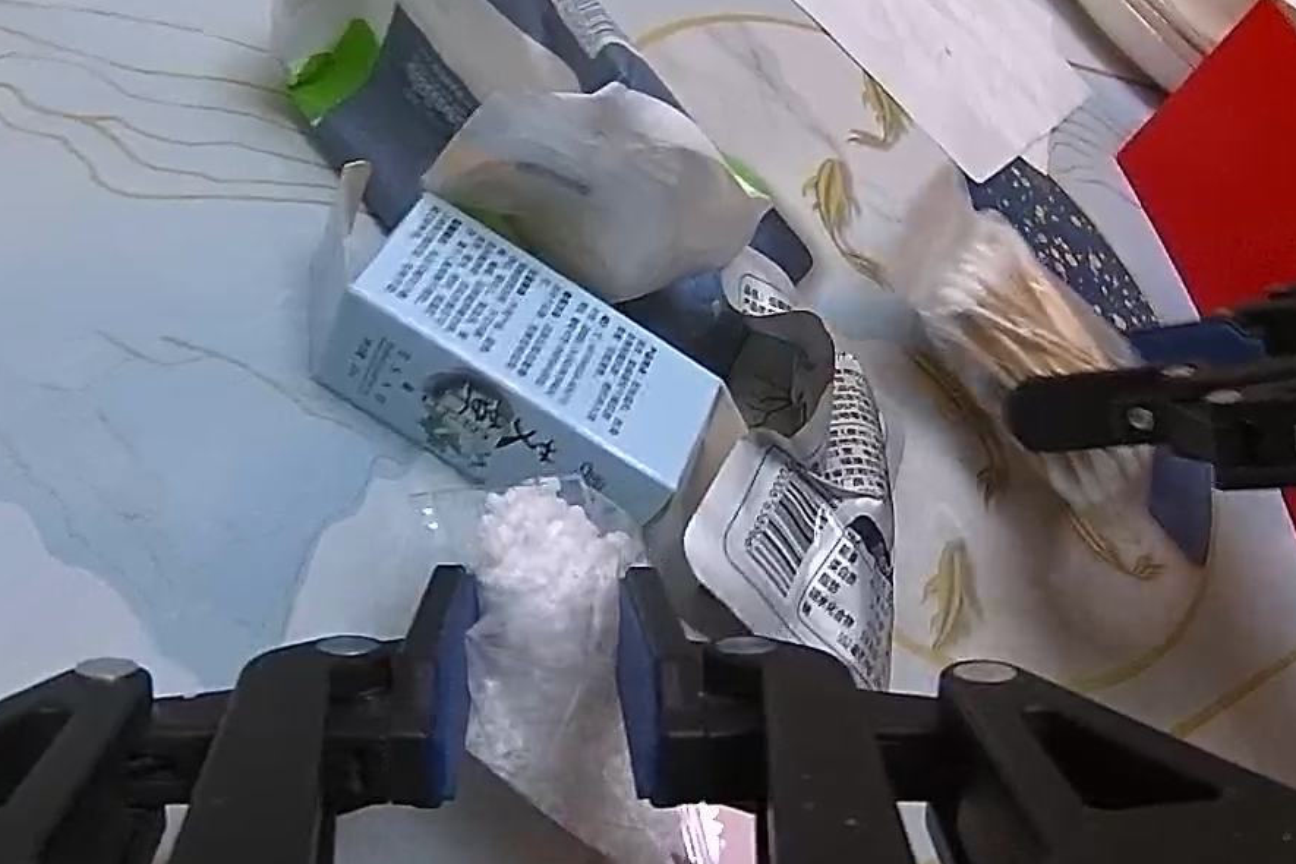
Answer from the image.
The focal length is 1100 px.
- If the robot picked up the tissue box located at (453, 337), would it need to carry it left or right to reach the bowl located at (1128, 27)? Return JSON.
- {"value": "right"}
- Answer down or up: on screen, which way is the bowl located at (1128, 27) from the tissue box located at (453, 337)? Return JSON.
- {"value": "up"}
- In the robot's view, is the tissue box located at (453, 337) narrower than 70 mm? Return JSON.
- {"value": true}
